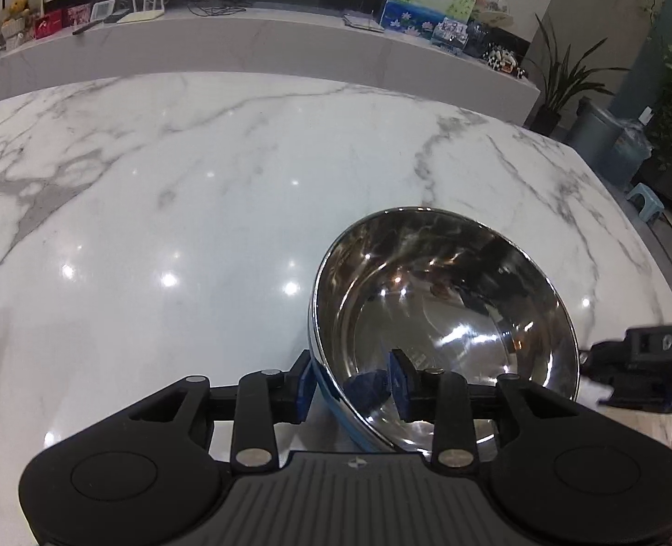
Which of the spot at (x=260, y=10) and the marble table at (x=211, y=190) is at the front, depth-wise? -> It's the marble table at (x=211, y=190).
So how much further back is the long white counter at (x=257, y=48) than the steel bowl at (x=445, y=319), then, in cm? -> I'd say 92.2 centimeters.
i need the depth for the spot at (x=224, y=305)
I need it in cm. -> 19.4 centimeters, roughly.
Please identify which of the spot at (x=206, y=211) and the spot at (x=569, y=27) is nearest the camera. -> It looks like the spot at (x=206, y=211) is nearer.
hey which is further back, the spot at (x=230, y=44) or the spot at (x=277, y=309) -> The spot at (x=230, y=44), I'd say.
